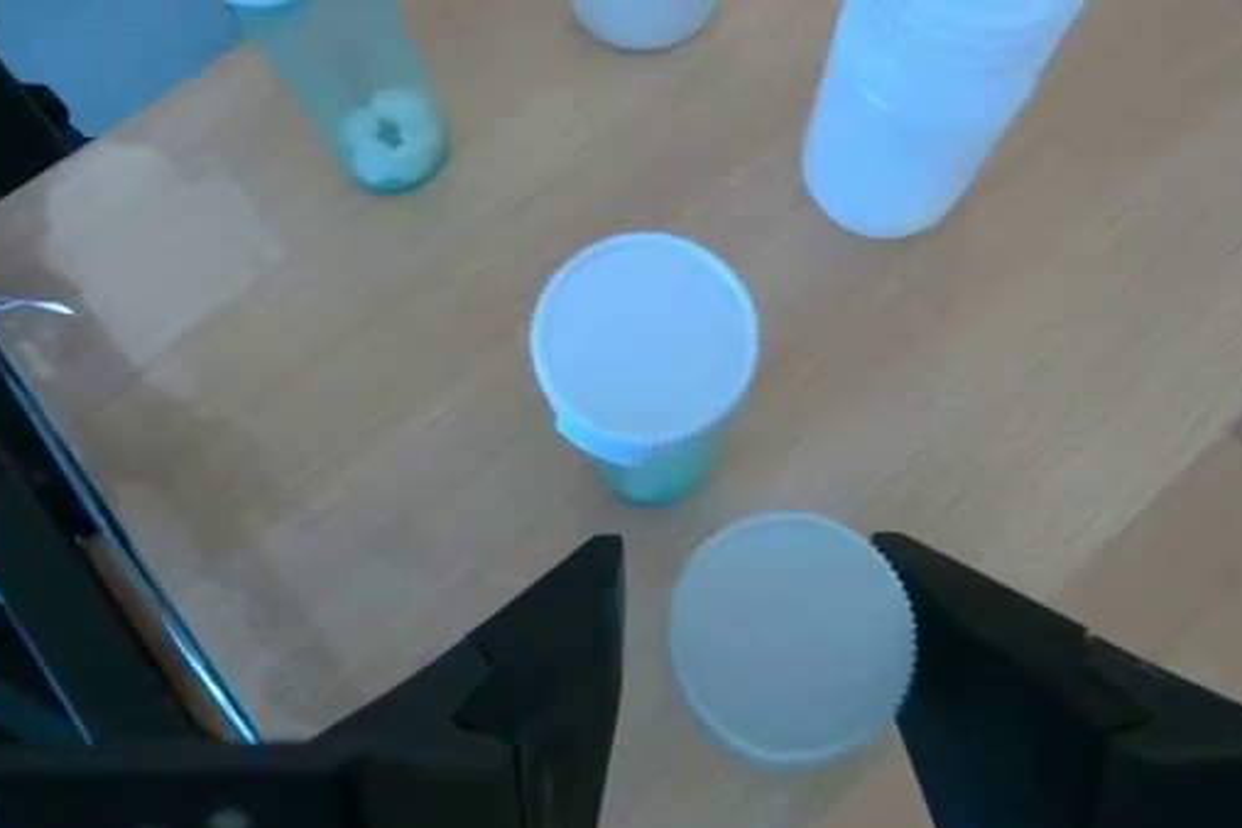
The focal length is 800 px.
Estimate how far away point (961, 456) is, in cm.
15.2
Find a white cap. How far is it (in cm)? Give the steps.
Location: (794, 625)
Edge pixels: (792, 513), (792, 765)
Size in pixels = 765 - 513 = 252 px
Real size ≈ 2.6 cm
Distance from the camera = focal length * real size / size in pixels = 800 * 2.6 / 252 = 8.3 cm
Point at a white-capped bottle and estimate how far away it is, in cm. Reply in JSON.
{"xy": [934, 64], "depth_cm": 11.4}
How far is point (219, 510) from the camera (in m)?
0.150
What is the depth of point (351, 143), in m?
0.153
